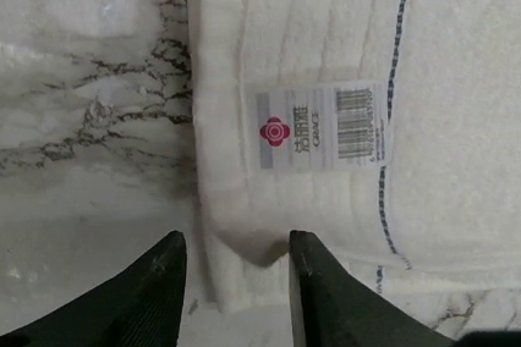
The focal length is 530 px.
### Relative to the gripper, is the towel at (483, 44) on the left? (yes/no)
no

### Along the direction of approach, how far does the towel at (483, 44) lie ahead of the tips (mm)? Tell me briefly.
That'd be 87 mm.

